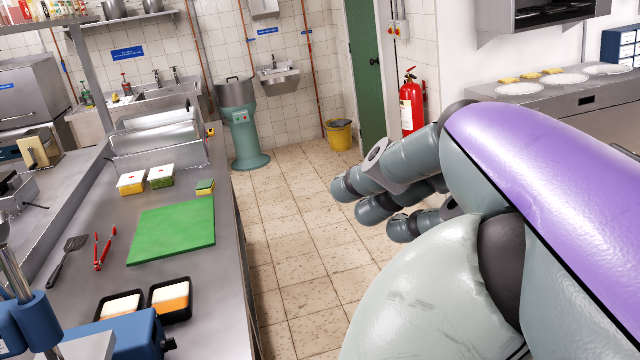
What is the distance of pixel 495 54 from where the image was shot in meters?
2.835

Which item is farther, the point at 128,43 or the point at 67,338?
the point at 128,43

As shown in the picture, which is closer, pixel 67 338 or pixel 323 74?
pixel 67 338

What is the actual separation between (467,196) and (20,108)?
15.078ft

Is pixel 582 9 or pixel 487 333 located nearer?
pixel 487 333

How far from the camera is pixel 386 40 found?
3.342 m

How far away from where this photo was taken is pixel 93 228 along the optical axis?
176.3cm

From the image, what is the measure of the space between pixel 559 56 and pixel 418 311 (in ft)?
10.908

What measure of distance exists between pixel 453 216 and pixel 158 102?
14.277ft

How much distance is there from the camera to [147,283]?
1.346 metres

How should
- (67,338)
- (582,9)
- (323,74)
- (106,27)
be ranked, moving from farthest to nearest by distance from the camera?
(323,74) > (106,27) > (582,9) > (67,338)

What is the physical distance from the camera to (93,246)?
1622mm

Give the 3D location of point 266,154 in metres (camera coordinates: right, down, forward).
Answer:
(-0.569, -0.271, 4.936)

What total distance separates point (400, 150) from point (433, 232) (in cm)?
6.5

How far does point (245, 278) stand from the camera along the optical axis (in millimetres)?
2464

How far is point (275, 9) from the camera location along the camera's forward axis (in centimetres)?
460.1

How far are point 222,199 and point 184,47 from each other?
330.9cm

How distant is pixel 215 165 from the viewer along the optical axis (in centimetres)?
221.7

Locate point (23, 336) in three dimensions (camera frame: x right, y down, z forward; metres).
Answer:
(-0.469, 0.247, 0.733)

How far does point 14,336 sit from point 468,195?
83.5 centimetres

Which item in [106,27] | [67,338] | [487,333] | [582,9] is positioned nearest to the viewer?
[487,333]

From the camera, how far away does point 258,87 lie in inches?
195.33

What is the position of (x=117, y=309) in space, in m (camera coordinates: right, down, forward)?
(-0.523, 0.334, 1.198)
